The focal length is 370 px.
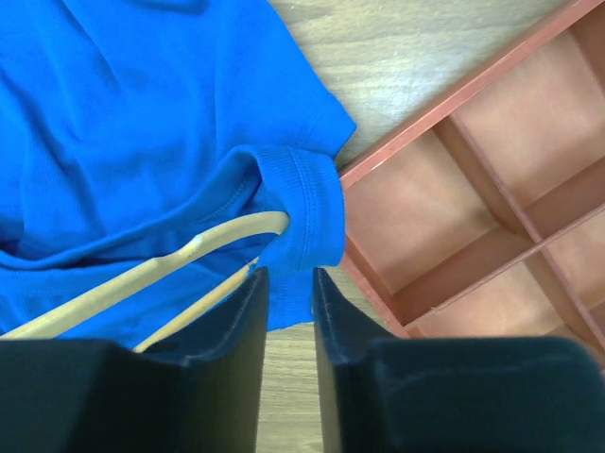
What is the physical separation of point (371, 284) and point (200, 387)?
0.157 meters

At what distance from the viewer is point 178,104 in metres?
0.225

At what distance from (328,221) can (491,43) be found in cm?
14.5

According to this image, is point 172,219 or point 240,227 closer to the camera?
point 240,227

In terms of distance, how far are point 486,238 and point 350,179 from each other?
10.2 centimetres

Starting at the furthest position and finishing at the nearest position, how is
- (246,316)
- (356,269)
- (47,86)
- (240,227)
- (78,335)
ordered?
(78,335)
(47,86)
(356,269)
(240,227)
(246,316)

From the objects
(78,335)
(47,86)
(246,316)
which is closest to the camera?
(246,316)

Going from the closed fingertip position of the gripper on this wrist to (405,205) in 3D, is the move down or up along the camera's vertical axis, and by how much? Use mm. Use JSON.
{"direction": "up", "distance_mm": 34}

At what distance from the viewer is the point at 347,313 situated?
9.6cm

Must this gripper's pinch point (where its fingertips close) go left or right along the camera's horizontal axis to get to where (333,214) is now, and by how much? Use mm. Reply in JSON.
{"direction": "right", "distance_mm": 19}

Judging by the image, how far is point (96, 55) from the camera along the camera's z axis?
210mm

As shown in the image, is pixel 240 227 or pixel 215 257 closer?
pixel 240 227

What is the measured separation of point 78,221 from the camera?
243 mm

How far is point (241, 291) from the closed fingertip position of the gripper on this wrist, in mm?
35

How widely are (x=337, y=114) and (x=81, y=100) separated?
0.155m

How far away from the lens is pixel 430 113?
0.584 feet

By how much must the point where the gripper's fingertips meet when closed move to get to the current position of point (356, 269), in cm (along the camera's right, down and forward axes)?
(3.4, 0.2, 5.1)

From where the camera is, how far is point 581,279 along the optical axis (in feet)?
0.771

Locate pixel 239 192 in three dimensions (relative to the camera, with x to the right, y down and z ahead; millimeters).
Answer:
(-38, -21, 215)

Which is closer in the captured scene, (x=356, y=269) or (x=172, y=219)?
(x=356, y=269)

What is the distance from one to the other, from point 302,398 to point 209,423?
0.232m

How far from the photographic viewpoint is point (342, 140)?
0.210 metres

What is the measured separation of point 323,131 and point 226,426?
0.164 meters

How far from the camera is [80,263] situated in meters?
0.236

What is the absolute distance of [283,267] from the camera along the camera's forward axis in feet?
0.607

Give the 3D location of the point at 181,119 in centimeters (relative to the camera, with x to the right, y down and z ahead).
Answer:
(-7.6, -6.7, 22.8)

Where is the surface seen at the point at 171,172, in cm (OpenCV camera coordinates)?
(-8.6, -3.6, 23.9)
